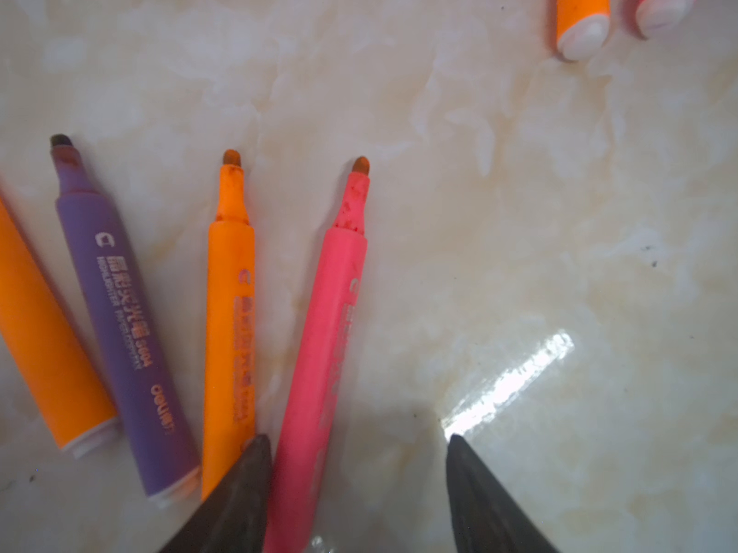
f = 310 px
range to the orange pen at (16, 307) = 9.4 cm
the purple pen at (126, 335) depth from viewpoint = 9.4 cm
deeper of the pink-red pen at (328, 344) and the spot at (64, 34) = the spot at (64, 34)
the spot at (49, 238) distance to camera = 10.9 cm
